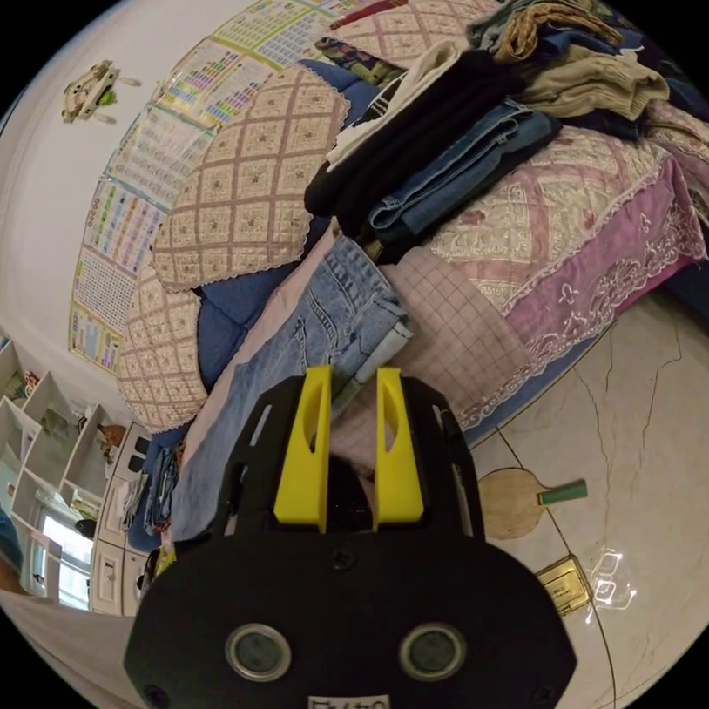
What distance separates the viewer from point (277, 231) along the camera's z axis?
3.125ft

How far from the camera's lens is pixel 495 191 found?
1.123 feet

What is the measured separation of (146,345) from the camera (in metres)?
1.262

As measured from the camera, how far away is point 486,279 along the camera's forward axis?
1.115ft

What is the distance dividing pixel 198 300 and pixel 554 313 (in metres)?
1.515

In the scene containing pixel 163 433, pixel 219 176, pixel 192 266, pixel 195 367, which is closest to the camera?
pixel 219 176

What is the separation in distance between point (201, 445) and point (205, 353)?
54.7 cm

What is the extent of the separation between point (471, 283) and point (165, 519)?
6.050 feet

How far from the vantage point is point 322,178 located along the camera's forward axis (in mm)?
401

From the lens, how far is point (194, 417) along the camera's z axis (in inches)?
59.48

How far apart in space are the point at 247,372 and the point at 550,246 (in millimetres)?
830

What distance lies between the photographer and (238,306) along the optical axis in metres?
1.178

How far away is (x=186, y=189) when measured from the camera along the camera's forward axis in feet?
2.978

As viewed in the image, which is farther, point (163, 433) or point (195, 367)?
point (163, 433)

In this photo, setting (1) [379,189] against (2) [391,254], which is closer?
(1) [379,189]

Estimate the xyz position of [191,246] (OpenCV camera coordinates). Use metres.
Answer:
(-0.830, -0.560, 1.031)

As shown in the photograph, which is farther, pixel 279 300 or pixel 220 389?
pixel 220 389

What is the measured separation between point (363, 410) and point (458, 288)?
0.256 metres

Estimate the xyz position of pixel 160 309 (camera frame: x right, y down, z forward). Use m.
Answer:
(-1.141, -0.281, 1.180)

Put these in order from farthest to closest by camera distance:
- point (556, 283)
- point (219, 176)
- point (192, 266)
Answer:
1. point (192, 266)
2. point (219, 176)
3. point (556, 283)

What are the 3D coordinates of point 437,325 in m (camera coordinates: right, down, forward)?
(0.127, -0.046, 0.363)

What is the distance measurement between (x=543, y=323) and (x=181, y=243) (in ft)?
4.929

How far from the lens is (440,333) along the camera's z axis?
36.3cm
